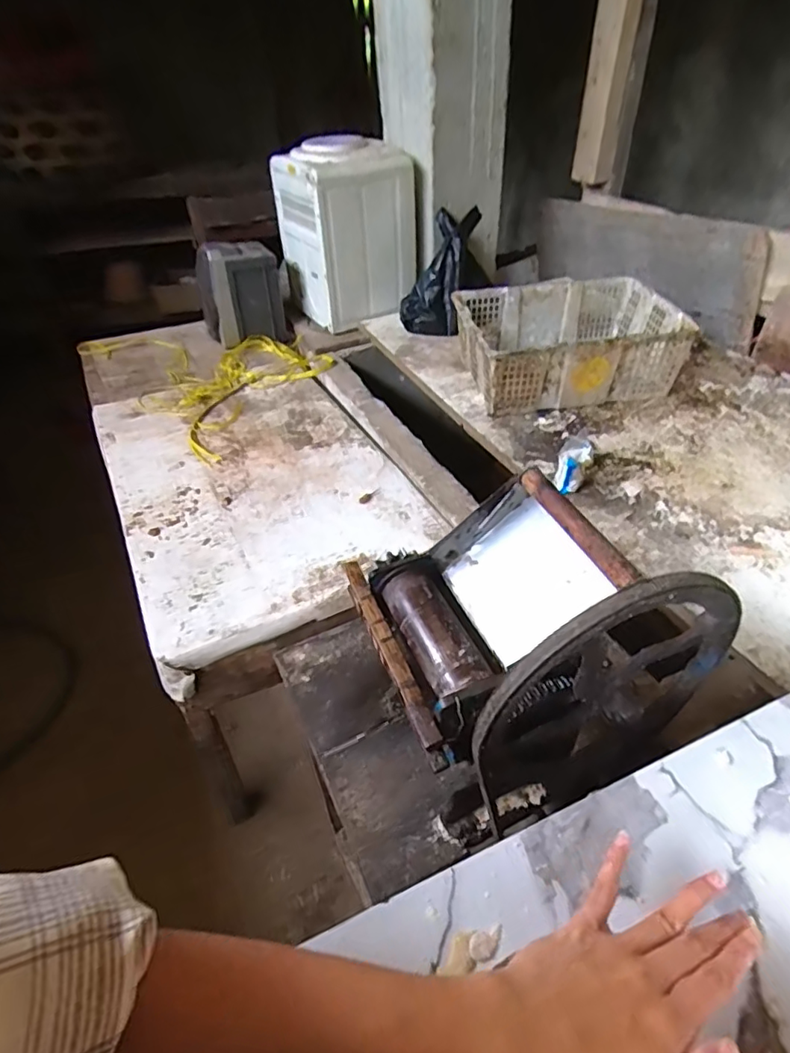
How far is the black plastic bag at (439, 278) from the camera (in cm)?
153.5
